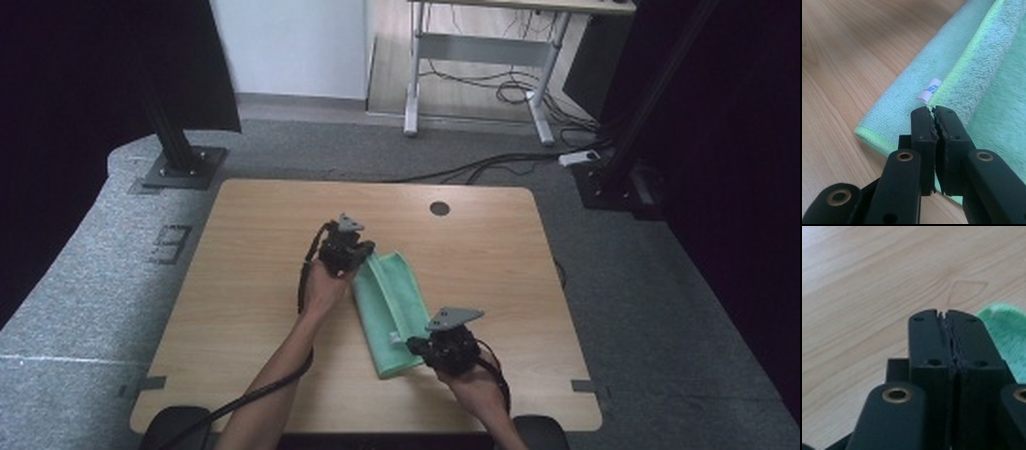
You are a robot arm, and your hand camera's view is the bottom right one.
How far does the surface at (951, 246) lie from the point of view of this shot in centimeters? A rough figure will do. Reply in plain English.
Looks like 24 cm.
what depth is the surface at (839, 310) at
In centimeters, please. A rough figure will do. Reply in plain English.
Around 20 cm.
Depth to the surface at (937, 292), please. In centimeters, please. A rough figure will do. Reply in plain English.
Depth: 21 cm.
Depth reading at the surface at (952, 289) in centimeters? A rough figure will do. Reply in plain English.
About 22 cm.
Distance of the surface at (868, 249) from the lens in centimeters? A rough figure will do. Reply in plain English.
Close to 23 cm.
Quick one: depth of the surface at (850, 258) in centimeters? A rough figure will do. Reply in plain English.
Somewhere near 23 cm.
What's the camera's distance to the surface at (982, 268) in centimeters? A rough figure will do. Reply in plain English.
Close to 23 cm.
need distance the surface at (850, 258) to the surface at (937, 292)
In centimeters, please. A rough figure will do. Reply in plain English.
6 cm or so.
